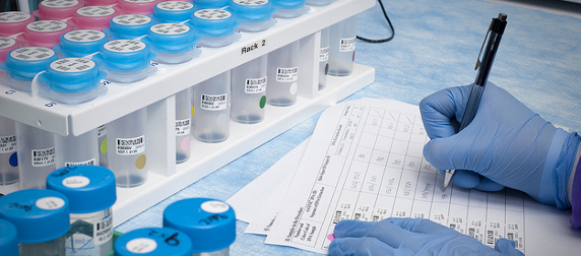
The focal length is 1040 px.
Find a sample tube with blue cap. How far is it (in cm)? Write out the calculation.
Pixel: (72, 80)
Opposite edges: (40, 80), (106, 76)
Apparent size = sqrt((106 - 40)**2 + (80 - 76)**2) = 66 px
True size ~ 4.4 cm
Distance = focal length * true size / apparent size = 1040 * 4.4 / 66 = 69.3 cm
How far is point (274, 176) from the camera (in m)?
0.810
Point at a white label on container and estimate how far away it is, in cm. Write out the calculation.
Pixel: (72, 65)
Opposite edges: (50, 65), (94, 64)
Apparent size = sqrt((94 - 50)**2 + (65 - 64)**2) = 44 px
True size ~ 3.0 cm
Distance = focal length * true size / apparent size = 1040 * 3.0 / 44 = 70.9 cm
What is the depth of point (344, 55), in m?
0.997
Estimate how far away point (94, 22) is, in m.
0.792
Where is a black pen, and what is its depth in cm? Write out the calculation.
Pixel: (480, 76)
Opposite edges: (444, 188), (501, 13)
Apparent size = sqrt((501 - 444)**2 + (188 - 13)**2) = 184 px
True size ~ 13.1 cm
Distance = focal length * true size / apparent size = 1040 * 13.1 / 184 = 74.0 cm
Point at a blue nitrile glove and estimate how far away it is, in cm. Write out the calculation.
Pixel: (499, 145)
Opposite edges: (420, 109), (570, 172)
Apparent size = sqrt((570 - 420)**2 + (172 - 109)**2) = 163 px
True size ~ 12.1 cm
Distance = focal length * true size / apparent size = 1040 * 12.1 / 163 = 77.2 cm
